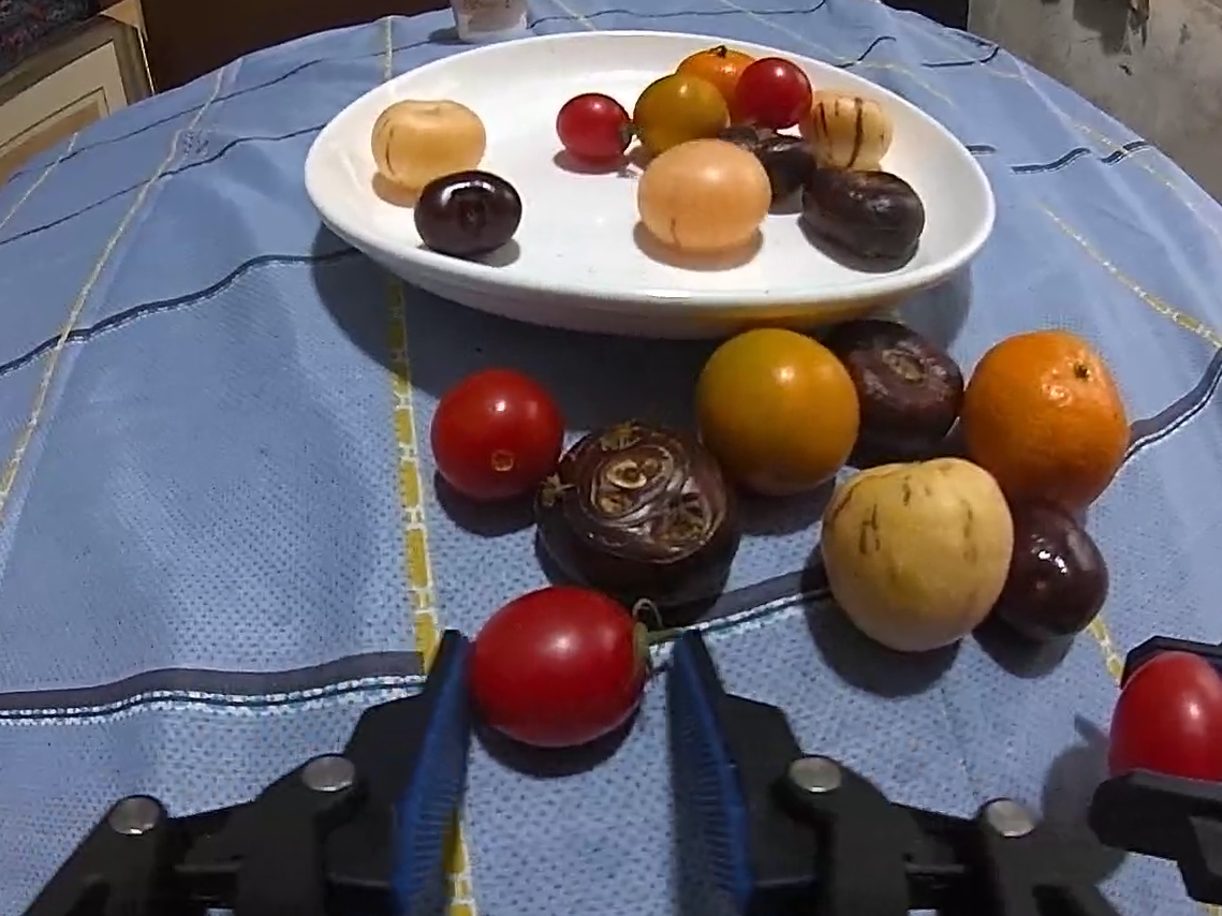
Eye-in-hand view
If the red tomato at (x=499, y=423) had been mistakenly moved to exactly where the orange at (x=1041, y=408) is, which way would it need to go back in the image, right or left?
left
To set a cup at the far right of the pair in the image, next to which object should it go, the dark purple fruit at (x=462, y=213) or the orange at (x=1041, y=408)?
the orange
Would a student be correct in claiming the camera is closer to the dark purple fruit at (x=462, y=213) than to the orange at (x=1041, y=408)?
no
